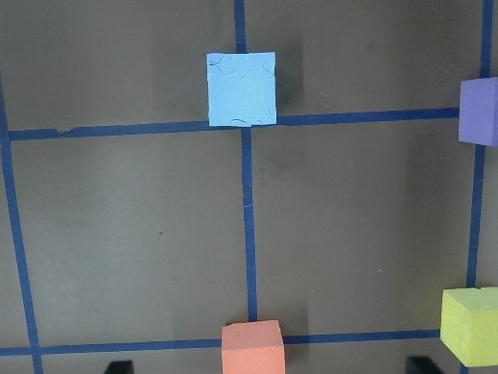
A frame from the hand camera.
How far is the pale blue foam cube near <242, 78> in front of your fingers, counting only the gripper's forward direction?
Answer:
23.8 centimeters
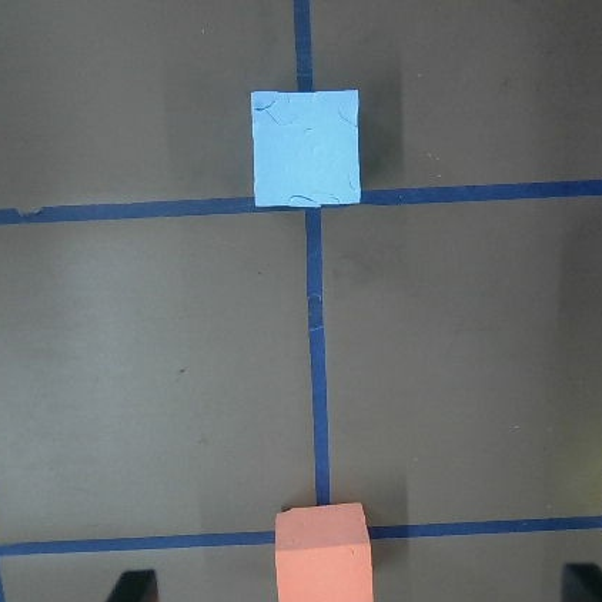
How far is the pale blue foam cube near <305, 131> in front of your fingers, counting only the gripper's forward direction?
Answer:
21.8 centimeters
